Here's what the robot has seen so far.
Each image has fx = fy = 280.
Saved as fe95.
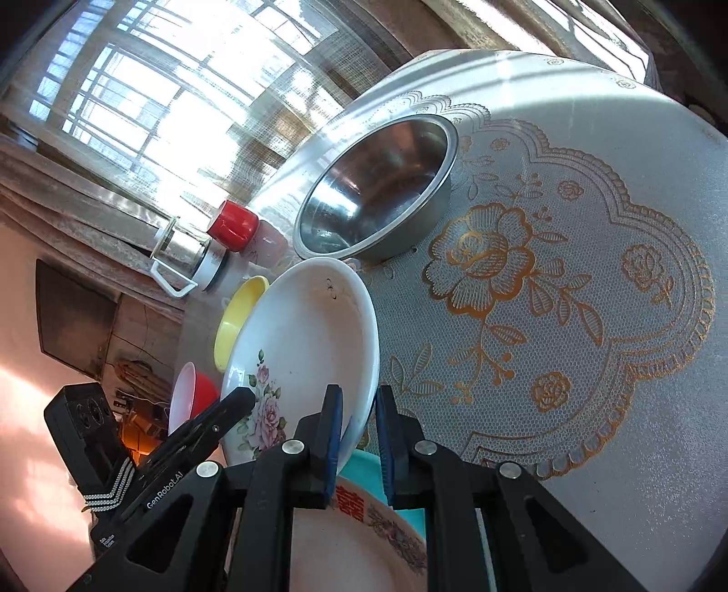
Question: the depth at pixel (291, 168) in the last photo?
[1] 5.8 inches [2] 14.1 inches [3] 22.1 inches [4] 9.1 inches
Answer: 3

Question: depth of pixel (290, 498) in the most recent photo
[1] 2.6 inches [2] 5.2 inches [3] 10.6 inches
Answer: 1

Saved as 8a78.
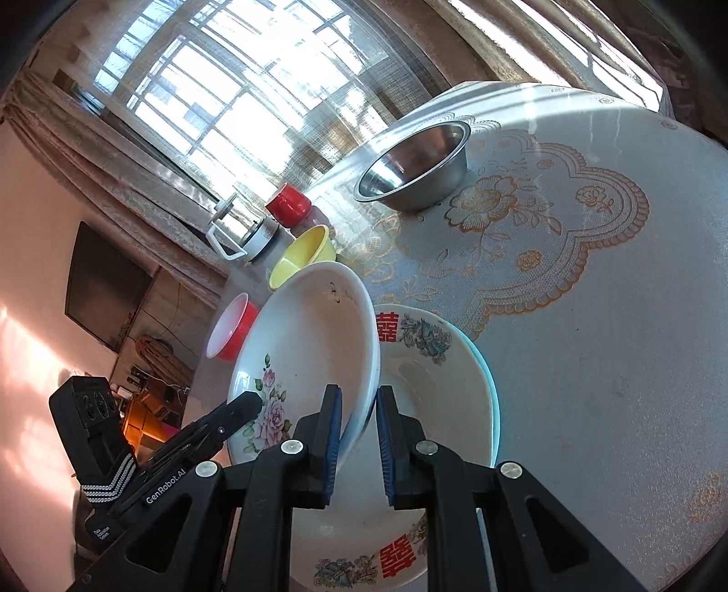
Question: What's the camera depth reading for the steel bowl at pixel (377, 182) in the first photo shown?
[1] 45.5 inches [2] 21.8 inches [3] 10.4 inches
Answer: 3

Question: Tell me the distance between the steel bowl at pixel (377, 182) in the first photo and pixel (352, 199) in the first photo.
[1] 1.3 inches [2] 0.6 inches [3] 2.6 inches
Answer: 1

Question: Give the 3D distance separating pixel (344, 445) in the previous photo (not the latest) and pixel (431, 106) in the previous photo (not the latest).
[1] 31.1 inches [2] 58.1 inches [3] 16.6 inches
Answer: 3

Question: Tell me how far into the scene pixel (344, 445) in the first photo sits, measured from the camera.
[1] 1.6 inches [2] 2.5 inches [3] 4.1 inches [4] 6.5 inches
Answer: 3

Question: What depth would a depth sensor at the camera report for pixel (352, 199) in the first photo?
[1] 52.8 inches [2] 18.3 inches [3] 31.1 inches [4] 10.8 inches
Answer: 4

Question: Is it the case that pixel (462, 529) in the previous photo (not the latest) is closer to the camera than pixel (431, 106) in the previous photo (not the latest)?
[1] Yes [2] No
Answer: 1

